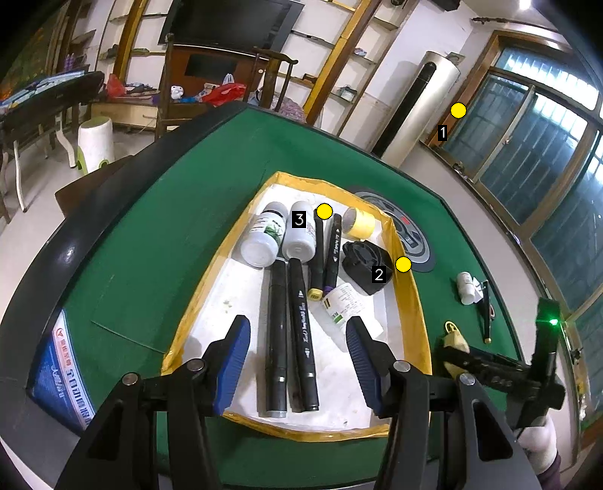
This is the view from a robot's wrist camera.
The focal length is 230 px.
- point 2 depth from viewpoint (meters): 0.259
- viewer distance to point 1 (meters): 1.429
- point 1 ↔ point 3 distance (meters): 2.262
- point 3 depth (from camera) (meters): 0.322
